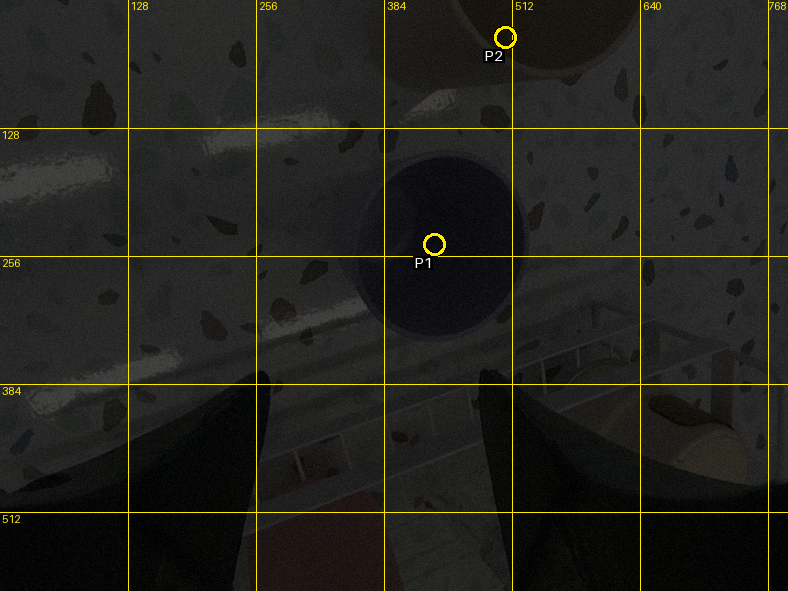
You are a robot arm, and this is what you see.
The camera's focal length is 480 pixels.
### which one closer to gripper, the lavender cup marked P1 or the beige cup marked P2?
The lavender cup.

